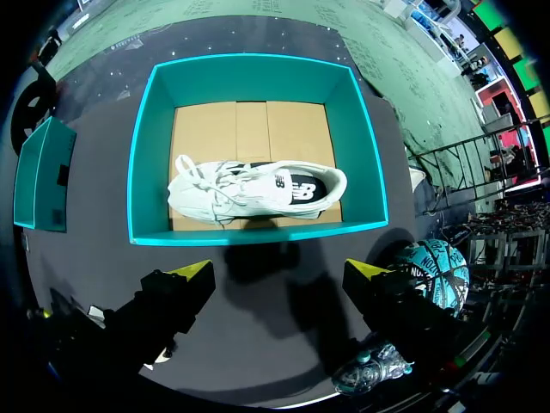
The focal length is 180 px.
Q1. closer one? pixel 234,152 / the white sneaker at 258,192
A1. white sneaker at 258,192

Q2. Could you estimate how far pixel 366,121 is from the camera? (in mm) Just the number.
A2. 261

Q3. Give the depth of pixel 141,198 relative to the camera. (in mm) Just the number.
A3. 207

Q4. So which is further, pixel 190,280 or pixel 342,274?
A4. pixel 342,274

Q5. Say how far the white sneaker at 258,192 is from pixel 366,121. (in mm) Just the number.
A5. 212

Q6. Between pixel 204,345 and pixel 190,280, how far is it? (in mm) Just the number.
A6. 375

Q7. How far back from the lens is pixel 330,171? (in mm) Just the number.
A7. 254

